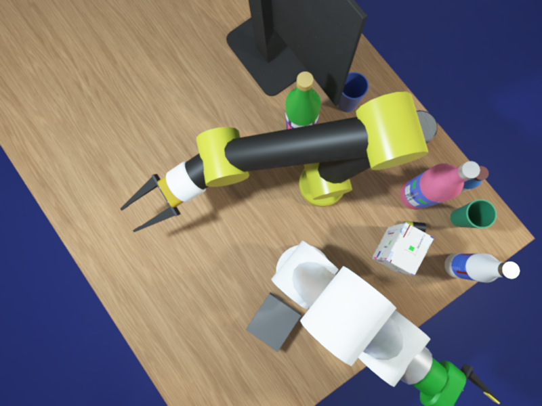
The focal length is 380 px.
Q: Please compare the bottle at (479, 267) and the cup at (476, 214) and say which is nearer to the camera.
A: The bottle.
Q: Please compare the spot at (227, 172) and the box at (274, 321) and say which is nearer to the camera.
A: The spot at (227, 172).
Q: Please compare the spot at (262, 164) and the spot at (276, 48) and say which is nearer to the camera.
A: The spot at (262, 164).
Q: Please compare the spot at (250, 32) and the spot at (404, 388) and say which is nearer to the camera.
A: The spot at (250, 32).
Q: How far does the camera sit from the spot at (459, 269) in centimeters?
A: Roughly 85.5cm.
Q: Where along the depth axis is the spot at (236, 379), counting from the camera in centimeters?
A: Roughly 92.9cm.
